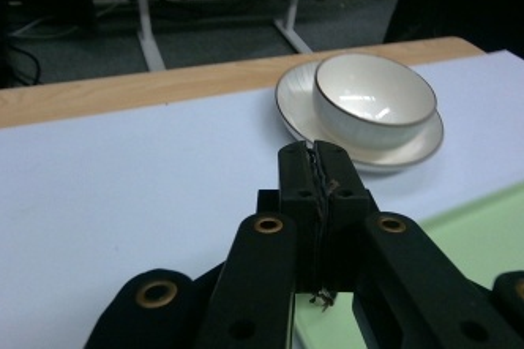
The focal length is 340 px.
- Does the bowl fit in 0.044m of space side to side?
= no
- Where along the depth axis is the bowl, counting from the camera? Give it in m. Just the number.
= 0.36
